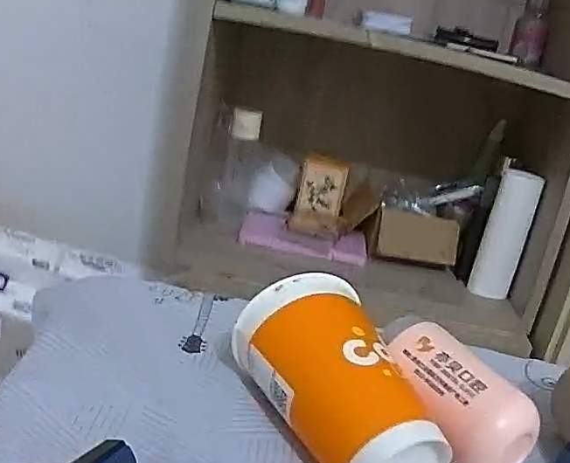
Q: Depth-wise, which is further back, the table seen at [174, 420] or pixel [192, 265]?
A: Pixel [192, 265].
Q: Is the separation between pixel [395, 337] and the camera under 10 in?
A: No.
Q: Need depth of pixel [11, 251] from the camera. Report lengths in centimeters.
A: Approximately 97.7 cm.
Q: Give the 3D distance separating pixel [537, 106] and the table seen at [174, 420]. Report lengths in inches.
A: Approximately 29.1 in.
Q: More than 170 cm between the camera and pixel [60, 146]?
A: No.
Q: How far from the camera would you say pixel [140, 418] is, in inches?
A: Approximately 14.5 in.
